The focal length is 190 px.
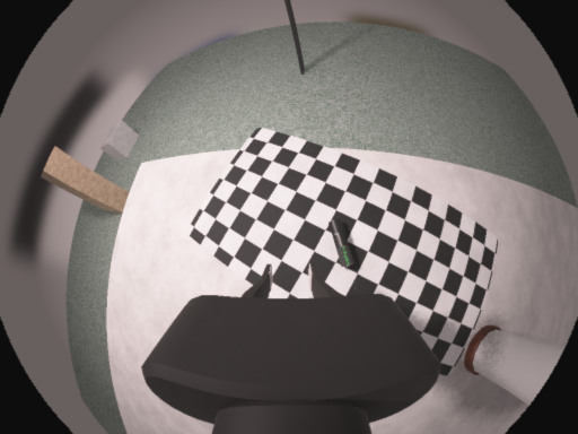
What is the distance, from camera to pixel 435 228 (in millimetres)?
235

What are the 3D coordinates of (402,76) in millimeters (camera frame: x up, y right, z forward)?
(1564, 1263, 1435)

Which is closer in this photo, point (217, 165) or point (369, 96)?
point (217, 165)

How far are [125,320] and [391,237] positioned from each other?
1.923 ft

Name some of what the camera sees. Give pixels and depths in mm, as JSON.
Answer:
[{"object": "battery", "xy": [341, 242], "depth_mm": 244}]

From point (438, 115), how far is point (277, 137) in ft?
5.99

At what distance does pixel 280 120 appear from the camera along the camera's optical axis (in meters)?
1.46

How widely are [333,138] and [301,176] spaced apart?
1.16 m

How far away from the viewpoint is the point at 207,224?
0.32 meters

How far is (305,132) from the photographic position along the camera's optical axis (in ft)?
4.48

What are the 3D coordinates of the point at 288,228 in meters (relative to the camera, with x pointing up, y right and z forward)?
(-0.018, -0.001, 0.283)

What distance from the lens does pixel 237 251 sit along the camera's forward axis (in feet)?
0.94

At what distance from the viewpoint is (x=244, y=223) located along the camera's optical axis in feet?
0.99

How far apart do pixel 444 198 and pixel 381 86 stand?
1840 millimetres

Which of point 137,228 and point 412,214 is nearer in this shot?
point 412,214

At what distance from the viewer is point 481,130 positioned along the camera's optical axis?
1.06 meters

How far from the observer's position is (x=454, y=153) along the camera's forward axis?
1066 mm

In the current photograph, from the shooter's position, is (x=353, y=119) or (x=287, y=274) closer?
(x=287, y=274)
